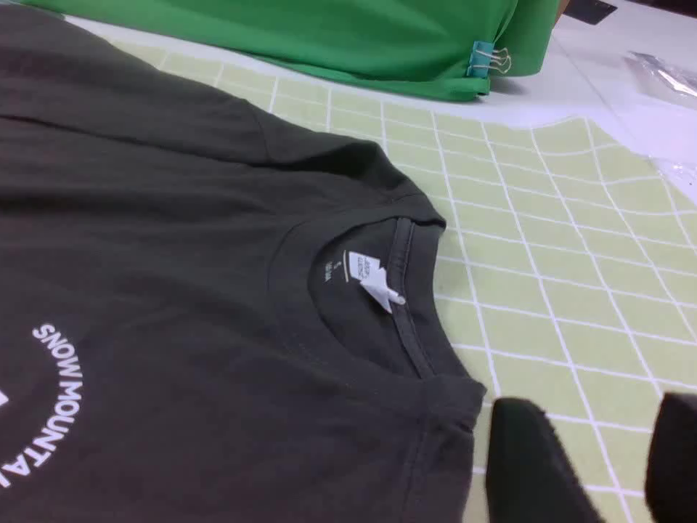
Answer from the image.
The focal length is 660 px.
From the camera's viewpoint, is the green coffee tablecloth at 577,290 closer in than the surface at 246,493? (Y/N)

N

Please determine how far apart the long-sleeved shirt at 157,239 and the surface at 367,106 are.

~26.8 centimetres

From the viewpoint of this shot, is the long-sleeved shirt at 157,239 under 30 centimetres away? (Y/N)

N

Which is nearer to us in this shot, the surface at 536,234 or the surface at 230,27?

The surface at 536,234

